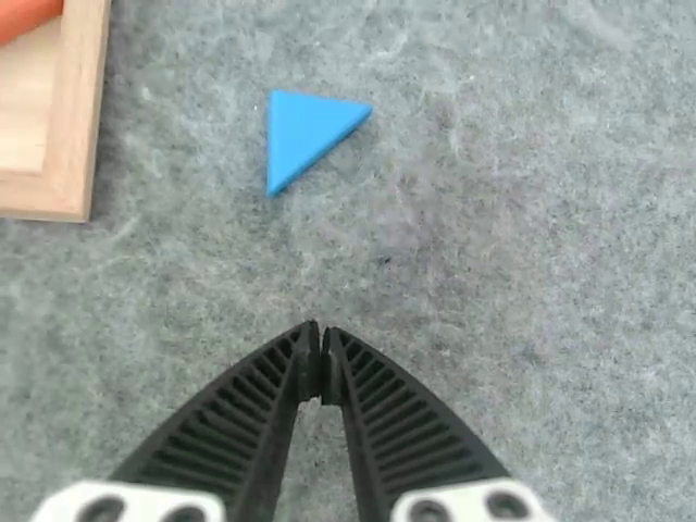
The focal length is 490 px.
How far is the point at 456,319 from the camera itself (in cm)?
17.6

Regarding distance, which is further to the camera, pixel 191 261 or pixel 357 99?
pixel 357 99

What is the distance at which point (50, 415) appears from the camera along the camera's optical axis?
0.441ft

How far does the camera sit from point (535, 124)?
202 millimetres

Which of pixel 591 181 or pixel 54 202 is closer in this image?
pixel 54 202

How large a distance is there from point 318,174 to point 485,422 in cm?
10.4

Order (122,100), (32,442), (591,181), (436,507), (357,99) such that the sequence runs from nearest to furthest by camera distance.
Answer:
(436,507) < (32,442) < (122,100) < (357,99) < (591,181)

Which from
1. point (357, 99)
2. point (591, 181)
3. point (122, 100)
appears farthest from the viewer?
point (591, 181)

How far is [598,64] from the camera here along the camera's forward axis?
220 millimetres

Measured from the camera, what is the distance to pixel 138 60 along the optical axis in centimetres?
15.9

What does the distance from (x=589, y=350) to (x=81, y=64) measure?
20.1 cm

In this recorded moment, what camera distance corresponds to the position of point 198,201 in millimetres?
157

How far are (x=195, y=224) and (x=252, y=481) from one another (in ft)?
0.30

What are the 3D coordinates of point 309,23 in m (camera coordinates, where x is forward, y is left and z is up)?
(0.179, 0.012, 0.084)

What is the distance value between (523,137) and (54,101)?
0.17 meters

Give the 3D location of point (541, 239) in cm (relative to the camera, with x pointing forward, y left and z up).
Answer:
(19.3, -7.7, 0.6)

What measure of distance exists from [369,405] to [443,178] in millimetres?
105

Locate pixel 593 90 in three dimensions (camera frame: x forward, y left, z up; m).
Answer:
(0.216, -0.108, 0.072)

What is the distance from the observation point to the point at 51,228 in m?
0.14

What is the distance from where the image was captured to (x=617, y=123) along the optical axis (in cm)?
21.6

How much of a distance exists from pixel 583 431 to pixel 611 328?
0.04m

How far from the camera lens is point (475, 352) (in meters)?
0.18
